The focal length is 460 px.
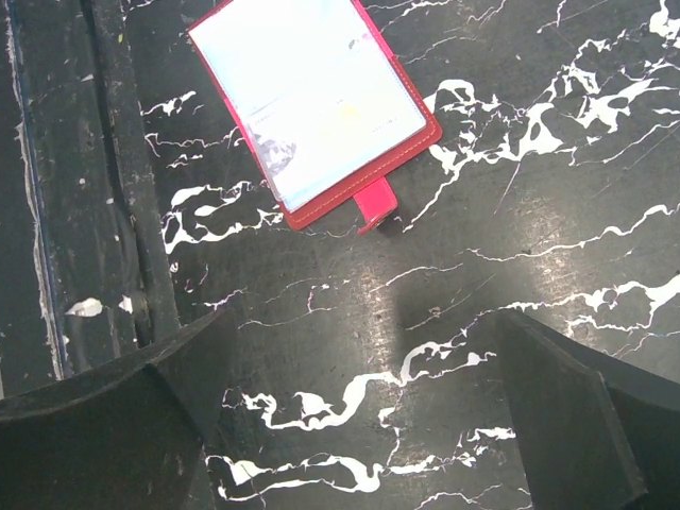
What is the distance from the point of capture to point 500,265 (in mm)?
242

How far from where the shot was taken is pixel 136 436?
9.2 cm

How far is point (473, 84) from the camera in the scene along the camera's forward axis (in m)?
0.254

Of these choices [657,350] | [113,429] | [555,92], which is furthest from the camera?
[555,92]

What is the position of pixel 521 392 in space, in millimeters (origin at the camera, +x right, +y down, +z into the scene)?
(49, 37, 120)

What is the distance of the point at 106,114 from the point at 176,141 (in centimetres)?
6.9

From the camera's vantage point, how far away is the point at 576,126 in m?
0.234

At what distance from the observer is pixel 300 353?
276 millimetres

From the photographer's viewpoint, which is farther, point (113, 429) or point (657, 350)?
point (657, 350)

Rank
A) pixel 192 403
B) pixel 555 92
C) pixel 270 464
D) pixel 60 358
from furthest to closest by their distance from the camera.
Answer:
pixel 60 358, pixel 270 464, pixel 555 92, pixel 192 403

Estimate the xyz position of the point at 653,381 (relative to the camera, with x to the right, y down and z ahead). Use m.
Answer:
(0.056, 0.023, 0.077)

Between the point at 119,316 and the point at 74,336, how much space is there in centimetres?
3.9

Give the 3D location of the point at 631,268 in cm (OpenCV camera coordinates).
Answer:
(14.7, 0.7, 22.1)

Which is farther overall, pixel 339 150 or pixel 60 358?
pixel 60 358

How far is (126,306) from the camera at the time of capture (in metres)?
0.324

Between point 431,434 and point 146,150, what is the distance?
261 mm

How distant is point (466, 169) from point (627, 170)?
81 millimetres

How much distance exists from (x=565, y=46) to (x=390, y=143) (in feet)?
0.351

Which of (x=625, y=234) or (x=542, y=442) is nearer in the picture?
(x=542, y=442)

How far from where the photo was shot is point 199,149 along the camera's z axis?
0.310 meters

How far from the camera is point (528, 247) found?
23.8 centimetres

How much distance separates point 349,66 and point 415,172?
7.5 cm

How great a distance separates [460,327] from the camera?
0.808 feet
